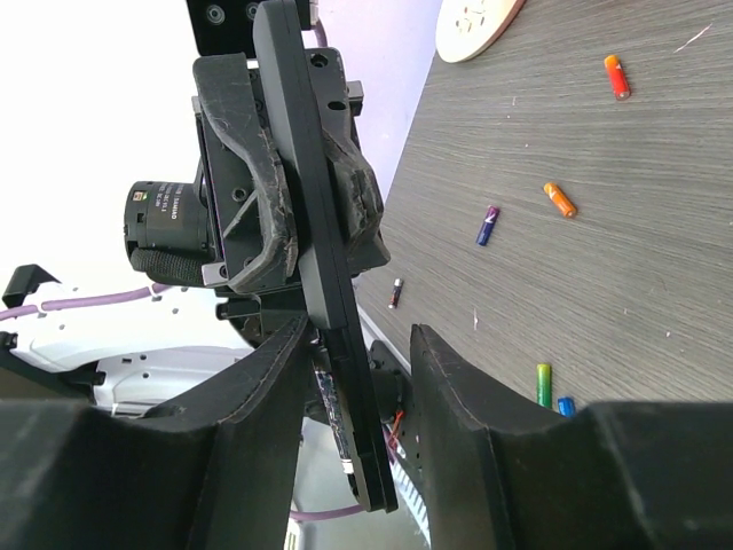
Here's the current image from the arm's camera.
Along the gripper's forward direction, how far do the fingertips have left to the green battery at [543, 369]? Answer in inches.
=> Projected onto the approach axis, the distance from the fingertips to the green battery at [543, 369] comes to 3.8 inches.
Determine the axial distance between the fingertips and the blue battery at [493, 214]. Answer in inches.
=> To be level with the blue battery at [493, 214], the gripper must still advance 10.7 inches.
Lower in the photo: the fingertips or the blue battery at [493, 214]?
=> In the photo, the fingertips appear lower than the blue battery at [493, 214].
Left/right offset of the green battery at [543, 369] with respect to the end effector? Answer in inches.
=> The lateral shift required before the jaws line up with the green battery at [543, 369] is 5.8 inches right.
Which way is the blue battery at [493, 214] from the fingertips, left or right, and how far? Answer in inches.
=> The horizontal offset in the image from the tool tip to the blue battery at [493, 214] is 5.2 inches right.
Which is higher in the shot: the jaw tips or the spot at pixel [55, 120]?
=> The spot at pixel [55, 120] is higher in the shot.
